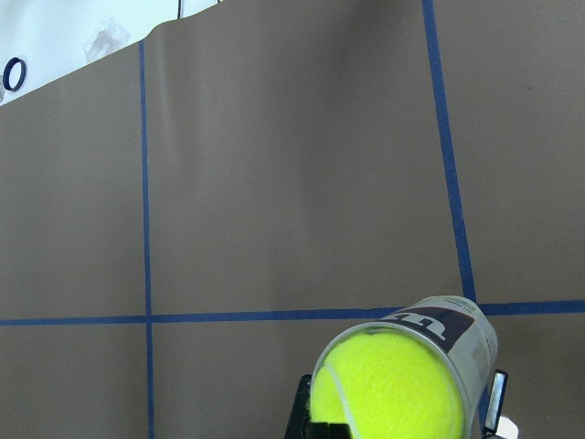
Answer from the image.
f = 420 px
Tell me if the spot at pixel (x=568, y=255) is nearer to the camera than 500 mm. yes
Give the depth of the spot at pixel (x=462, y=78) relative to the camera. A rough figure will do. Reply in plain English. That's 393 mm.
If you measured from the camera, would the spot at pixel (x=298, y=222) or the spot at pixel (x=523, y=351) be closer? Reply in plain English. Closer: the spot at pixel (x=523, y=351)
Estimate the camera's range to the spot at pixel (x=521, y=33). A rough figure will do. Reply in plain English. The spot at pixel (x=521, y=33) sits about 371 mm away.
